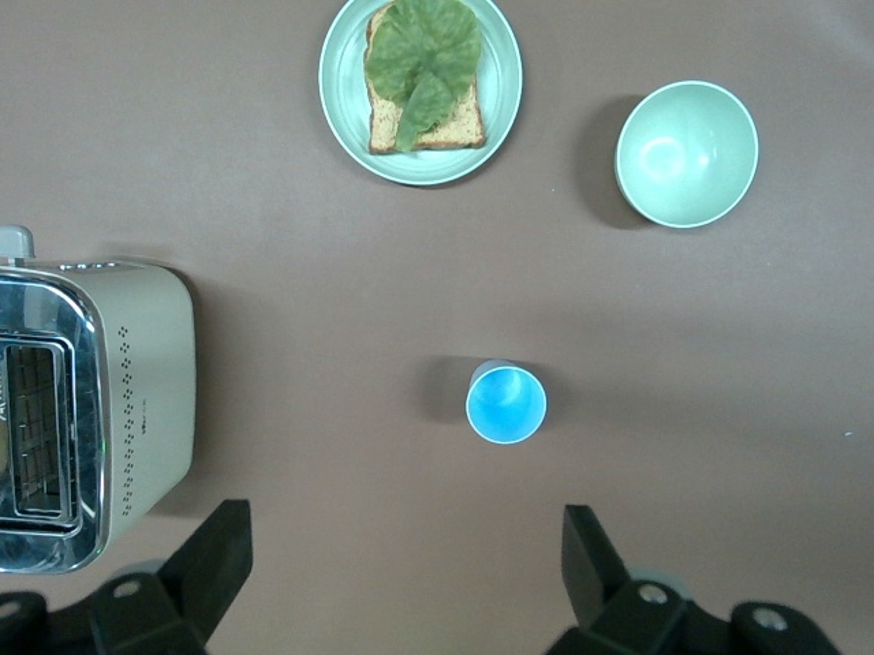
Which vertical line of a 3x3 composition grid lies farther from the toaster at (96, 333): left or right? right
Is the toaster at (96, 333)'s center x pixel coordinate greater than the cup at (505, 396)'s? no
